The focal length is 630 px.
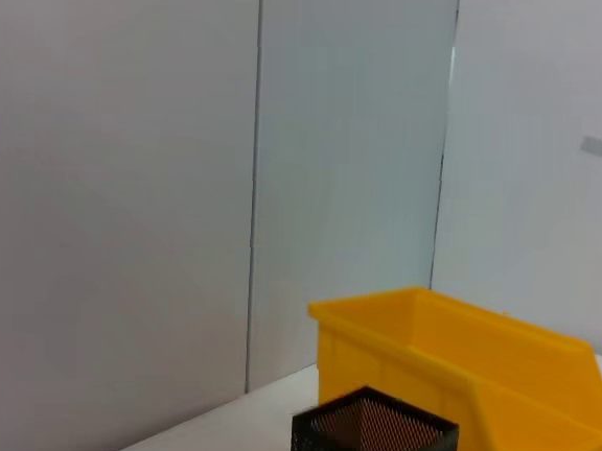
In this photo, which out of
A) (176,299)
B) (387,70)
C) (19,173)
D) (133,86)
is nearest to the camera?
(19,173)

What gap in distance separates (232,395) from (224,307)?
0.10 metres

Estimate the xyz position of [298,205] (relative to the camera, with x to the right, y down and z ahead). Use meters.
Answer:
(-0.003, -0.021, 0.668)

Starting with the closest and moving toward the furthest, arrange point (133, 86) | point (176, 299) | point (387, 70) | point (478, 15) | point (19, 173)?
point (19, 173) < point (133, 86) < point (176, 299) < point (387, 70) < point (478, 15)

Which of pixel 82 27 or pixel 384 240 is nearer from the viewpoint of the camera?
pixel 82 27

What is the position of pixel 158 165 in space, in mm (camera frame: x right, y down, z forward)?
(-117, -49, 523)

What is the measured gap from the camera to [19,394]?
463 millimetres

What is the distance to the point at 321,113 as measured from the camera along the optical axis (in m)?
0.68

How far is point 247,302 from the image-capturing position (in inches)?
24.79

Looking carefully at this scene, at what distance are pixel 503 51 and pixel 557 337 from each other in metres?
0.47

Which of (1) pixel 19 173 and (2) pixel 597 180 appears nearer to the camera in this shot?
(1) pixel 19 173

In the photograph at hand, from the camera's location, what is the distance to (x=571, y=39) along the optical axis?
0.81m

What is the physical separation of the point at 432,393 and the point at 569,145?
1.662 feet

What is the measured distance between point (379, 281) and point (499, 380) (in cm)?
28.9

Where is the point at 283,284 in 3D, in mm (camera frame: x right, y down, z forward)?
(-18, 62, 668)

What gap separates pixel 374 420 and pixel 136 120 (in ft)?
0.94

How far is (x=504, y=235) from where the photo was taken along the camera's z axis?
34.91 inches

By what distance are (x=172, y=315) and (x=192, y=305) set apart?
0.076 feet

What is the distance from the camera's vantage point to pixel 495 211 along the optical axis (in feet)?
2.91

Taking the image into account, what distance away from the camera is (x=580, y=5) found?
0.80 m

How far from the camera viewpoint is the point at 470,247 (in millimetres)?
913

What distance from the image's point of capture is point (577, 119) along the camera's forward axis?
2.689 ft

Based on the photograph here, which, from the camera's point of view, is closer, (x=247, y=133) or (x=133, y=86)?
(x=133, y=86)
